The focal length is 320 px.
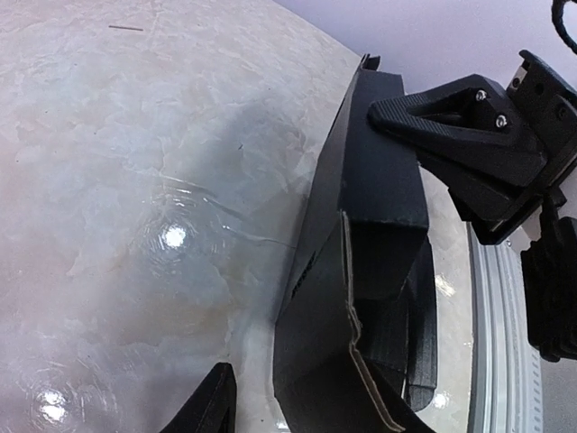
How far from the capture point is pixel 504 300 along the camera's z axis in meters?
0.294

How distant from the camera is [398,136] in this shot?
0.122 metres

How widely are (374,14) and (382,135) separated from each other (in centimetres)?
54.0

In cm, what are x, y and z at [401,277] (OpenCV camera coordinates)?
(3.9, 2.1, 10.6)

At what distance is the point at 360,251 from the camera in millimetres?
99

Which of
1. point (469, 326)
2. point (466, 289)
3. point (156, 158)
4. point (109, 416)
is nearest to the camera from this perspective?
point (109, 416)

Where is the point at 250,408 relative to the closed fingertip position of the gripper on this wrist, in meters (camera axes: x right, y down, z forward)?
(-0.019, 0.035, 0.031)

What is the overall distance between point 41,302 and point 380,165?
0.488 ft

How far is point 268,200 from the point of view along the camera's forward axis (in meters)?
0.206

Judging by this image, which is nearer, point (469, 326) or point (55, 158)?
point (55, 158)

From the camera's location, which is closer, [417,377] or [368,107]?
[368,107]

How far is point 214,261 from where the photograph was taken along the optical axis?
0.529ft

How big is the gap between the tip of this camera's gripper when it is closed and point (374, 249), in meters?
0.048

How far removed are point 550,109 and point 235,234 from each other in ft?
0.569

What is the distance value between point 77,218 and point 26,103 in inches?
3.96

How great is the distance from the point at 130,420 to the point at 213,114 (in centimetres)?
20.6

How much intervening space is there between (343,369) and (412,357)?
0.151 metres

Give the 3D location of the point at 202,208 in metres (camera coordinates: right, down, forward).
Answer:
(-0.049, -0.005, 0.176)

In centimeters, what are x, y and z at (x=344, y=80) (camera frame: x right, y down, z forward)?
(7.7, -18.8, 40.9)

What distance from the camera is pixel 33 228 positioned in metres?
0.118

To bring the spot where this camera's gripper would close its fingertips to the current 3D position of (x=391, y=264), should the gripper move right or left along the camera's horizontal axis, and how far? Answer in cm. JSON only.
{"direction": "right", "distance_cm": 3.3}

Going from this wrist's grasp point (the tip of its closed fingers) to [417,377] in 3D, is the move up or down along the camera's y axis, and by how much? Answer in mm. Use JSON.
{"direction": "down", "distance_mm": 54}

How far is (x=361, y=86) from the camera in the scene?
0.497 feet

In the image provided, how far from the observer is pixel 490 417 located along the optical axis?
188 mm

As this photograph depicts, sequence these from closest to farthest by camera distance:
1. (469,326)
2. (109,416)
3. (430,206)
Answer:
1. (109,416)
2. (469,326)
3. (430,206)

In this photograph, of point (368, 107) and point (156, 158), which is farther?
point (156, 158)

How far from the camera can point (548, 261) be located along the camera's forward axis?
0.097 metres
